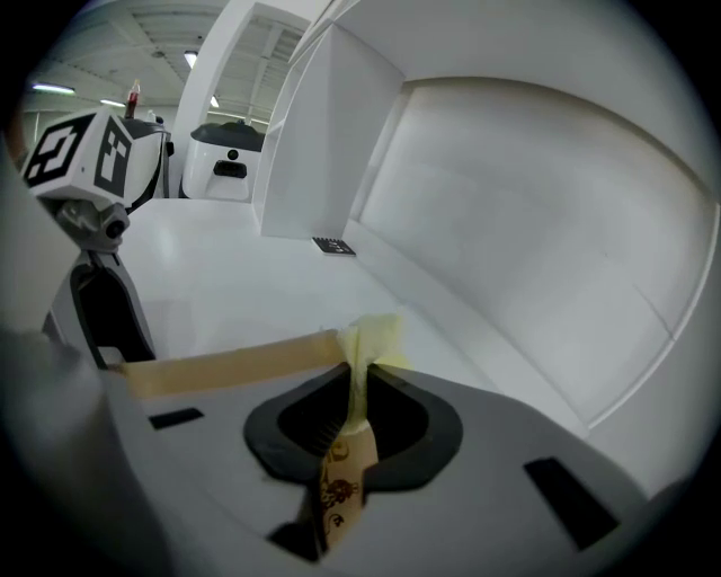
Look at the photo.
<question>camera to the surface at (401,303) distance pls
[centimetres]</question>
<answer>Around 33.3cm.</answer>
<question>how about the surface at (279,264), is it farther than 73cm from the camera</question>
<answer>Nope.</answer>
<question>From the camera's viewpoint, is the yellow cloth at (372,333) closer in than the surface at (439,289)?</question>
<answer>Yep.</answer>
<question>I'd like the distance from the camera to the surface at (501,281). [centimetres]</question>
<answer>Around 22.9cm.</answer>
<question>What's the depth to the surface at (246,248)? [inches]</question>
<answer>Around 11.6in.</answer>
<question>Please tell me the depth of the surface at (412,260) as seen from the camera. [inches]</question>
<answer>Around 13.7in.</answer>
